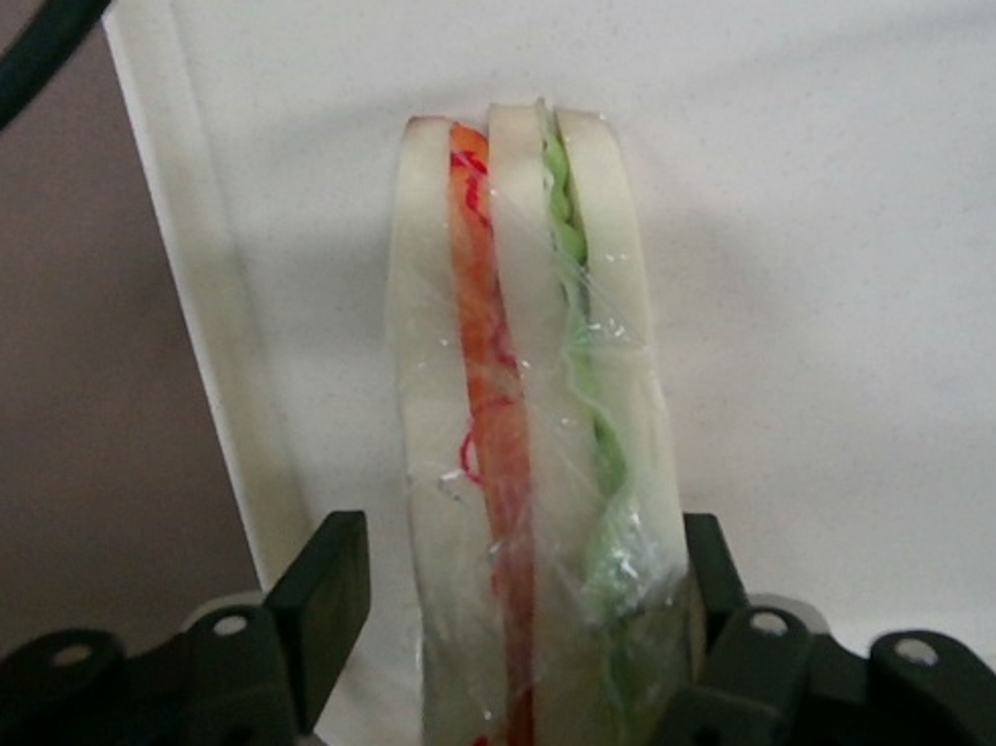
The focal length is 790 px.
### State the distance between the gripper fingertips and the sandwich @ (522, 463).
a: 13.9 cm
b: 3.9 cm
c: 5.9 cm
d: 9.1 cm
b

